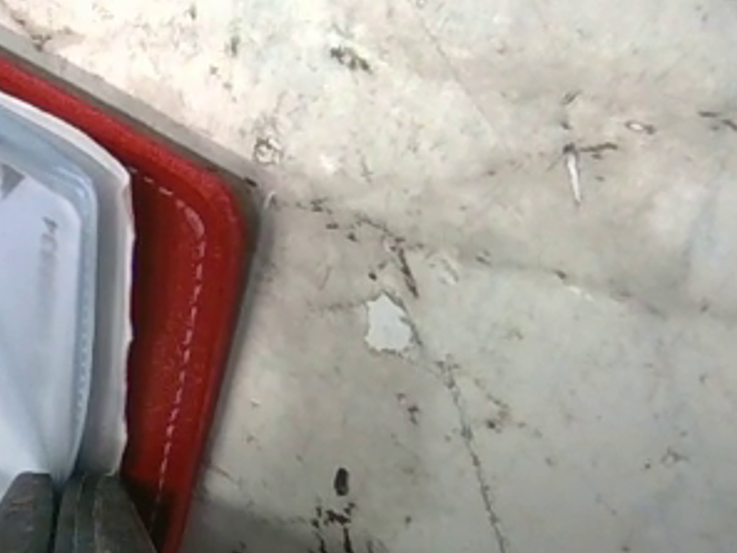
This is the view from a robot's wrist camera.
Question: how far the surface at (180, 340) from the surface at (469, 118)
Tell me briefly.
Answer: Around 4.4 cm, point to point.

Question: The surface at (733, 160) — depth? Tell me briefly.
Answer: Somewhere near 9.3 cm.

Question: Out of the surface at (180, 340) and the surface at (668, 340), which one is the farther away? Tell me briefly.
Answer: The surface at (180, 340).

Question: If I'm looking through this camera, how far away is the surface at (133, 175)? Tell me briefly.
Answer: Close to 12.5 cm.

Question: Can you measure the surface at (133, 175) to the surface at (733, 160)? Tell me briefly.
Answer: Somewhere around 6.4 cm.

Question: How far is the surface at (429, 115) from me, looking through this camera? Answer in a sentence.
Answer: That's 10.7 cm.

Question: Depth to the surface at (469, 118), please. Tell me briefly.
Answer: Around 10.5 cm.

